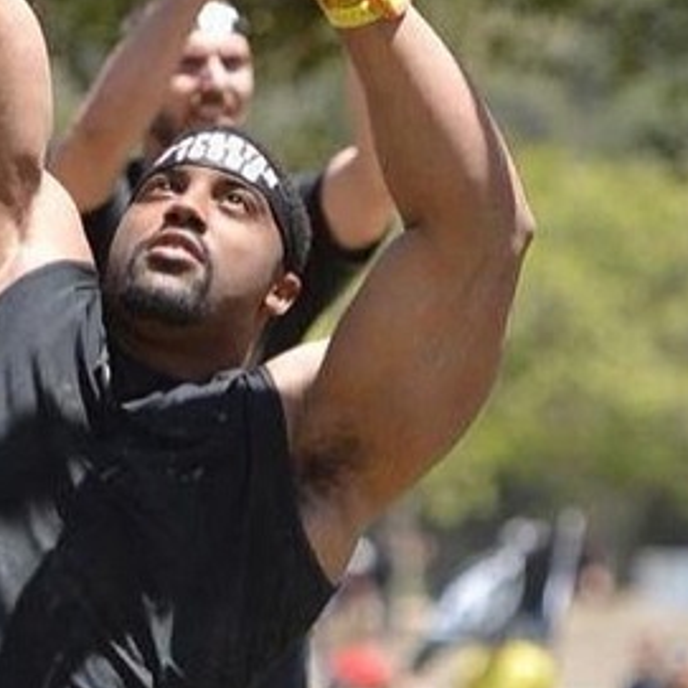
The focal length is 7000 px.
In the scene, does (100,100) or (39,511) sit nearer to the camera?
(39,511)

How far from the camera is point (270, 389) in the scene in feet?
28.8

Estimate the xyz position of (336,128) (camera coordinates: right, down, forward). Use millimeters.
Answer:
(-33, -931, 30223)

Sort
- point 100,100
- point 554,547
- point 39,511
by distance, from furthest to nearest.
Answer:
point 554,547
point 100,100
point 39,511

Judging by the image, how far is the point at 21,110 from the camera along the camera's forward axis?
29.2 ft

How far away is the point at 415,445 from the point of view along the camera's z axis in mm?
8775

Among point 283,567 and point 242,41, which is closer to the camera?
point 283,567

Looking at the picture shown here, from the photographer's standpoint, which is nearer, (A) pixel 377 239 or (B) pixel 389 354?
(B) pixel 389 354

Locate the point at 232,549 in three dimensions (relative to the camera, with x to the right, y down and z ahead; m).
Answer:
(-0.14, 0.25, 8.63)

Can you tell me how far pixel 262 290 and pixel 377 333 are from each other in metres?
0.30

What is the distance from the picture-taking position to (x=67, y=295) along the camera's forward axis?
8802mm

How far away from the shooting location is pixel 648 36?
27880 mm

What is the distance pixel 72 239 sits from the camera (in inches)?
357

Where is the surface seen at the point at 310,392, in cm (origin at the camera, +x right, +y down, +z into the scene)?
(-4, 6, 880)

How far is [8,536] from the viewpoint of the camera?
8481mm

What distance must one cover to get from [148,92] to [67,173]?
247 mm

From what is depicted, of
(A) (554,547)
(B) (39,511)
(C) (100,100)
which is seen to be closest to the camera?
(B) (39,511)

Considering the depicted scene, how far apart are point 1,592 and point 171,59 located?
413cm

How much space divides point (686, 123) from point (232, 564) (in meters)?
22.2

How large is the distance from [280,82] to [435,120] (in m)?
16.3

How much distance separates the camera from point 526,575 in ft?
226

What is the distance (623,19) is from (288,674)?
15292 millimetres

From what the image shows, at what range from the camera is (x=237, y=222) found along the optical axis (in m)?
8.83
